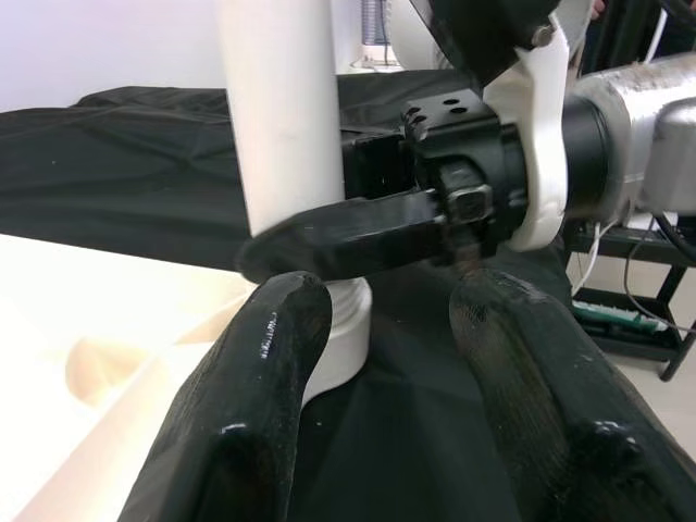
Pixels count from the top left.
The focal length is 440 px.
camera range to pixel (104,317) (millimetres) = 201
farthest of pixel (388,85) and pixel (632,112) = pixel (388,85)
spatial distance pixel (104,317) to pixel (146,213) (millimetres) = 147
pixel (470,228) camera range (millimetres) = 146
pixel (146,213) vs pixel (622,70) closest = pixel (622,70)
